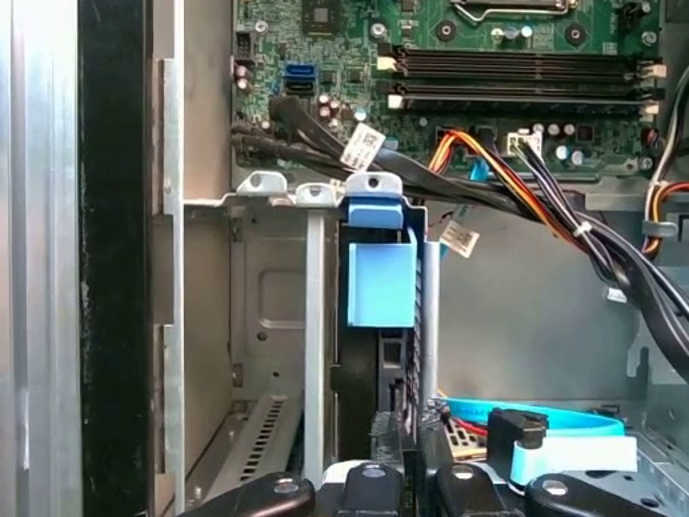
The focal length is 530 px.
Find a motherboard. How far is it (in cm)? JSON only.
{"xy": [499, 21], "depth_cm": 29.8}
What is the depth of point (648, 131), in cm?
29.5
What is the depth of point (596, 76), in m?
0.295
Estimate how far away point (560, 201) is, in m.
0.251
